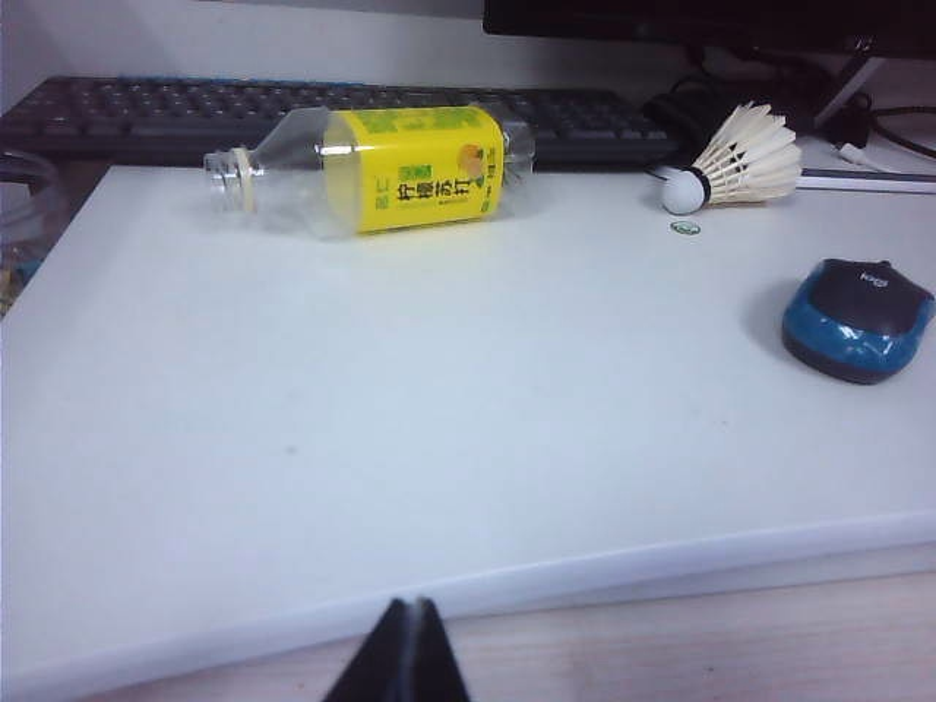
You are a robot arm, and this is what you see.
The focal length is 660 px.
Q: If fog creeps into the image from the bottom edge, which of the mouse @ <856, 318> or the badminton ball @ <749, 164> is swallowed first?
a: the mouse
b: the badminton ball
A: a
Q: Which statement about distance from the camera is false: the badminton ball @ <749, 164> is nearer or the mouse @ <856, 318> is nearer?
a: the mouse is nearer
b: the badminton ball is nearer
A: b
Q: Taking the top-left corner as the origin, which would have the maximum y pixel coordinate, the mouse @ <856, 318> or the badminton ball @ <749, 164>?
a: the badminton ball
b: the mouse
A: b
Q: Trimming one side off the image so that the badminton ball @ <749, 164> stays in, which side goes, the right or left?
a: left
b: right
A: a
